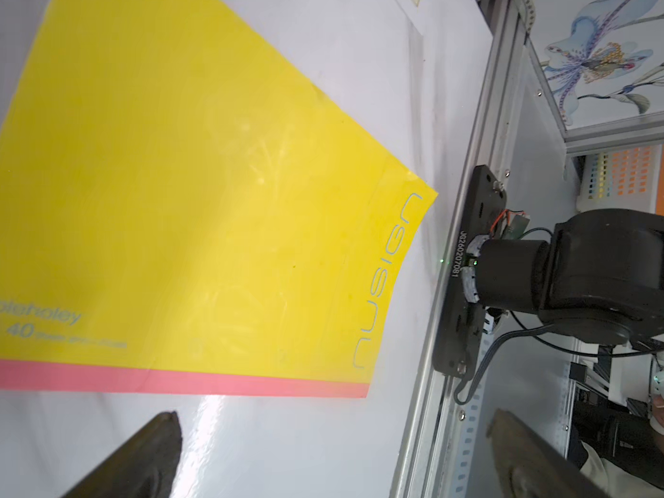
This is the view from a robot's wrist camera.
(1) How far from the camera would you say point (x=21, y=198) is? [mm] Tell me briefly.
Solution: Looking through the camera, point (x=21, y=198) is about 111 mm away.
(2) I want to know how far point (x=154, y=270) is from point (x=316, y=101). [mm] Tell me briefly.
Solution: The distance of point (x=154, y=270) from point (x=316, y=101) is about 124 mm.
(3) Is point (x=415, y=481) less than 630 mm out from the lens?
Solution: yes
(4) At what distance from the camera does point (x=193, y=162) appear? [mm] Tell me briefly.
Solution: Relative to the camera, point (x=193, y=162) sits at a depth of 147 mm.
(5) Can you tell how far point (x=502, y=3) is from the camera? [mm] Tell me briefly.
Solution: The estimated depth of point (x=502, y=3) from the camera is 364 mm.
